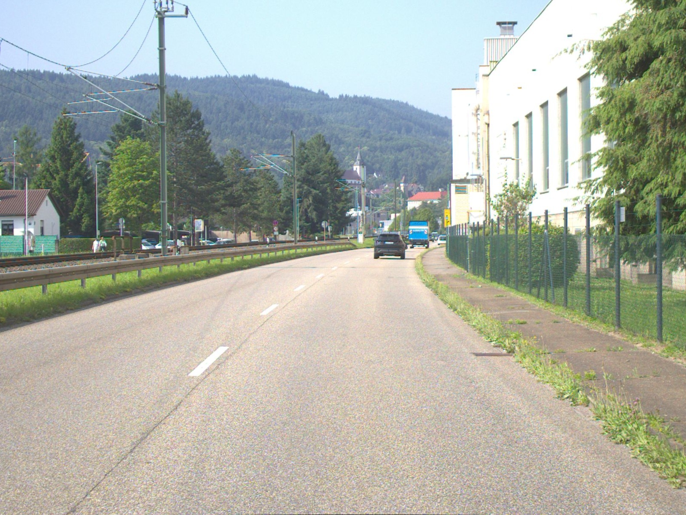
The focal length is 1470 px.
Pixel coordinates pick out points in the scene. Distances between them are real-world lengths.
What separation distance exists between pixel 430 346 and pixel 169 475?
36.4 ft

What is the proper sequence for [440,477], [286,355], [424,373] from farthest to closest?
[286,355] → [424,373] → [440,477]

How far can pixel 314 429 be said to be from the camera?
11630mm

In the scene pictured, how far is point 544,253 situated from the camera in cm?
3131

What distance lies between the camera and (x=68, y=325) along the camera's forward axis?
2338 centimetres

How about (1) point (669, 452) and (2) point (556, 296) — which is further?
(2) point (556, 296)

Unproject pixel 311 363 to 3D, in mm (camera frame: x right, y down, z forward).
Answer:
(-379, 1244, 17360)

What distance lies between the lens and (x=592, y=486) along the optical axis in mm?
9030

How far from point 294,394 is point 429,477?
4799 mm

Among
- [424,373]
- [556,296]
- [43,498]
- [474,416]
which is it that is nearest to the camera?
[43,498]

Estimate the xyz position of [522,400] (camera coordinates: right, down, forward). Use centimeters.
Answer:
(168, 133, 1379)

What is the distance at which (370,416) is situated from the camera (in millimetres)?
12402

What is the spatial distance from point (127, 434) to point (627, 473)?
12.5 feet

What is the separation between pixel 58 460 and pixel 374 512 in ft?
8.63

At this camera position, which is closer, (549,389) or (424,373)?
(549,389)

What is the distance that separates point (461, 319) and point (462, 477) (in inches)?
676

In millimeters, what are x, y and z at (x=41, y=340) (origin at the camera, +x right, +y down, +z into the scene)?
(-4178, 1133, 20358)

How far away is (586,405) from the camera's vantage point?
13.2 metres

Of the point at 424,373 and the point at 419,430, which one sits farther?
the point at 424,373

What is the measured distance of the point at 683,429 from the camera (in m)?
11.0

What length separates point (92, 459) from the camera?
989 centimetres

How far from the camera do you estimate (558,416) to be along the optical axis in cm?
1256

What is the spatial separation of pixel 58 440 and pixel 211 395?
3.25 metres
